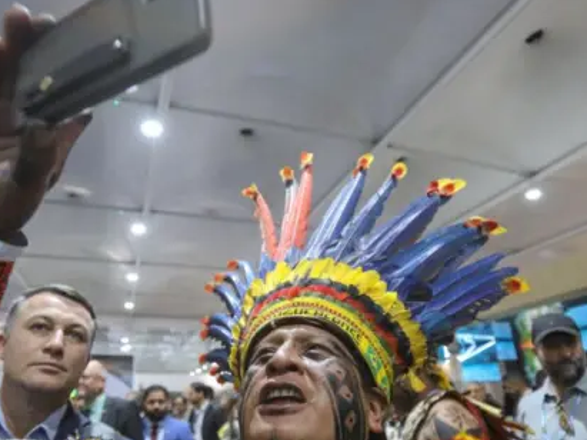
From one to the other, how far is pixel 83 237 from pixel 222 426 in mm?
2441

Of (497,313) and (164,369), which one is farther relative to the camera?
(164,369)

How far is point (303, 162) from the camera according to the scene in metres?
1.79

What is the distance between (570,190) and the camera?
5.05 meters

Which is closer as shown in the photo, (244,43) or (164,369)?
(244,43)

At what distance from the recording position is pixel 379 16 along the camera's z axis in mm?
2800

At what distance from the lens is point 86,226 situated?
5.37 m

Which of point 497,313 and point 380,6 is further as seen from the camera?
point 497,313

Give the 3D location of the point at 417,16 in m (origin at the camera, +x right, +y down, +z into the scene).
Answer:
(0.61, -1.01, 2.82)

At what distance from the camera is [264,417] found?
3.94 ft

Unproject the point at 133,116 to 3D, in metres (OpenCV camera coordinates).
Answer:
(-1.01, -0.65, 3.46)

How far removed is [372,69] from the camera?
320 cm

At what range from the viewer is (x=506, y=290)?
1780 millimetres

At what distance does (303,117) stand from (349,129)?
0.36 m

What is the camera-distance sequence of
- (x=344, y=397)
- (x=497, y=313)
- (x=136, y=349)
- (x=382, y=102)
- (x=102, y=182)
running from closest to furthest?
(x=344, y=397)
(x=382, y=102)
(x=102, y=182)
(x=497, y=313)
(x=136, y=349)

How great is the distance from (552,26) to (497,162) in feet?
5.23

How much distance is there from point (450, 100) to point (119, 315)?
25.1ft

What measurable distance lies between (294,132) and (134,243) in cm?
287

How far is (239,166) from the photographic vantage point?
4.25 meters

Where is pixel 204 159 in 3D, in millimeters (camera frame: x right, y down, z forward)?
(-665, -454, 4116)

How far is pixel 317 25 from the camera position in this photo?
2.83 meters

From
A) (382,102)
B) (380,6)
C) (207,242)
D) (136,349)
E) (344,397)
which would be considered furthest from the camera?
(136,349)

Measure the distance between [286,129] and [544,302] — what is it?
5.10 metres
